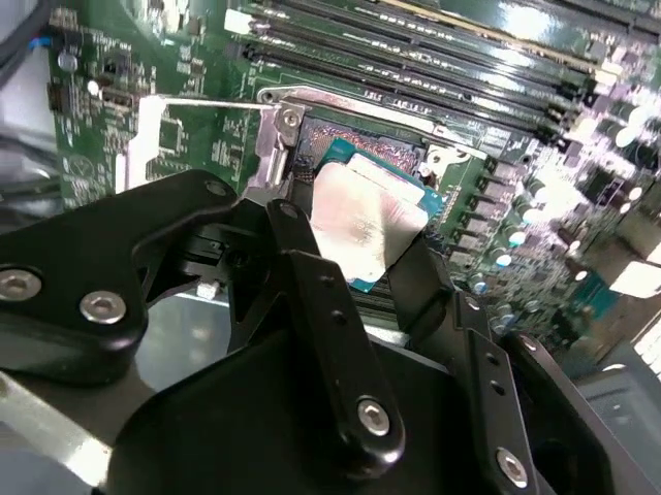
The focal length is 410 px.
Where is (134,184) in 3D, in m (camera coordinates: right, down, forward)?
(-0.073, -0.023, 0.154)

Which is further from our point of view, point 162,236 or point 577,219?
point 577,219

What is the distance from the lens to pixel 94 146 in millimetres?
198

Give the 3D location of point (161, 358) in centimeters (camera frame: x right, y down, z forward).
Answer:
(-8.2, 5.6, 20.1)

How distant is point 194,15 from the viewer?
0.167m

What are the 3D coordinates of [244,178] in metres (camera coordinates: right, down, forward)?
(-0.042, -0.033, 0.205)

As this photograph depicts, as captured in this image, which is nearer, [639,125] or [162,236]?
[162,236]

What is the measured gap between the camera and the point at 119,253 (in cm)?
7.2

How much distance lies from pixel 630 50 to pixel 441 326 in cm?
15.1

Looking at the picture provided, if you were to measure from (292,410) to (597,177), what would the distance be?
0.659 feet

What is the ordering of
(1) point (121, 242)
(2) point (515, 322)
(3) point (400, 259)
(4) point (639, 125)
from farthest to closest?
1. (2) point (515, 322)
2. (4) point (639, 125)
3. (3) point (400, 259)
4. (1) point (121, 242)

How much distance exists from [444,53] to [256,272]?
0.126 metres

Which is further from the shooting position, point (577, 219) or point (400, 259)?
point (577, 219)

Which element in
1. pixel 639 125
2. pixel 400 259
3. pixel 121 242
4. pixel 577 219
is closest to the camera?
pixel 121 242

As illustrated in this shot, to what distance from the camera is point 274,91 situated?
18.1cm

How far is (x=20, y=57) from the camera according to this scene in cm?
14.7

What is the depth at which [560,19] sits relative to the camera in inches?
6.35

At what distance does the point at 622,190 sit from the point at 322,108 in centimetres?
14.9

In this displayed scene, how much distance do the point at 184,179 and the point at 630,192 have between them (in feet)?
0.658

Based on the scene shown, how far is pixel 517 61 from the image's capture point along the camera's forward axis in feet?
0.559

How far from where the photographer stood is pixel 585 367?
0.771ft

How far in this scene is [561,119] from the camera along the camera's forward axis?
175mm

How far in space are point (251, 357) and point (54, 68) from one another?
0.596 ft
